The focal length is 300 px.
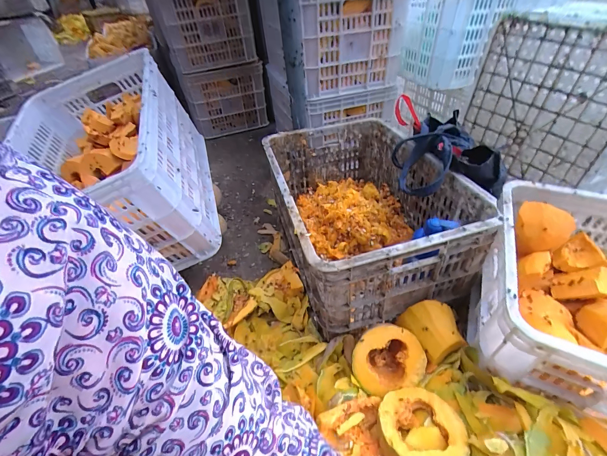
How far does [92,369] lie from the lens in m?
0.13

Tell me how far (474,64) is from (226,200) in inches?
40.63

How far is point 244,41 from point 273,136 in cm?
96.7

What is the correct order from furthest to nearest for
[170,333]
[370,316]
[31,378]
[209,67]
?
[209,67] → [370,316] → [170,333] → [31,378]

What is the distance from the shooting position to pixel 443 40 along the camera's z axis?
3.503ft

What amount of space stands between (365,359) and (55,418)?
0.47 m

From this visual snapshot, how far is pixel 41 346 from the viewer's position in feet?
0.34

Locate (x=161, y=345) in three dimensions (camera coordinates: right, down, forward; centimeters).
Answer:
(-7.3, 6.0, 15.3)

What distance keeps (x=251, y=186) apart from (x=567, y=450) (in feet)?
3.58

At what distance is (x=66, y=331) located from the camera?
0.12m

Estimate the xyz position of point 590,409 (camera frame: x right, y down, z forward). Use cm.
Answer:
(40.6, 25.7, 42.1)

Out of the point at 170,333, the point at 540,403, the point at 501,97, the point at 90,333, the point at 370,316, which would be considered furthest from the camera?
the point at 501,97

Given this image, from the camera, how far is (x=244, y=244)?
0.94m

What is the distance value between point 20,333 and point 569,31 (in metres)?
0.98

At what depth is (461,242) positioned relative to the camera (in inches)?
20.29

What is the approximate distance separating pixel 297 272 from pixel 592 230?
63.0cm

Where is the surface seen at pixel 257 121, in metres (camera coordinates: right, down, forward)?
(-0.256, -0.595, 1.671)

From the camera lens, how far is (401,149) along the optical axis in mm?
800

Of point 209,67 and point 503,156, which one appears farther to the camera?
point 209,67

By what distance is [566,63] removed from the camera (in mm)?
662

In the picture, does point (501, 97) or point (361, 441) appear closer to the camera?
point (361, 441)

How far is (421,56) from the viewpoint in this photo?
115.2cm
